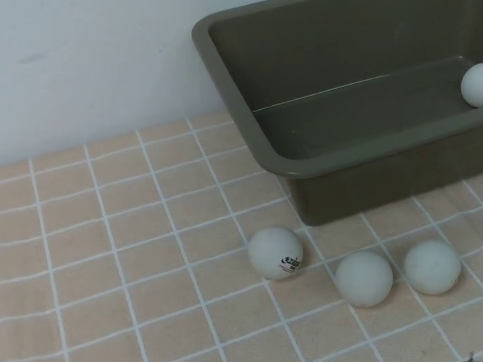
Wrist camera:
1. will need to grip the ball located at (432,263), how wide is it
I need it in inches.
1.6
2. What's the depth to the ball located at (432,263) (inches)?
16.8
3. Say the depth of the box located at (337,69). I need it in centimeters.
61.0
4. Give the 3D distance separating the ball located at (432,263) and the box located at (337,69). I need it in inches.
10.6
